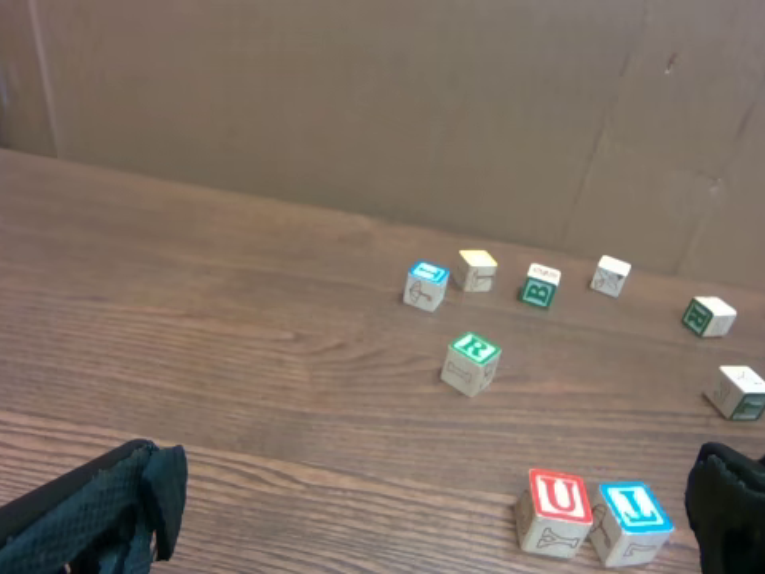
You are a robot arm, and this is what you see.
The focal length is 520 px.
1. Suppose each object is pasted where the other one was. Is the blue-lettered cube seen at (426, 276) now to the left or right of the pale cube seen at (741, 396)?
Right
2. Suppose a straight sweep across the picture passes the pale cube seen at (741, 396) and then the blue-lettered cube seen at (426, 276). Does it end on the right or left side?
Left
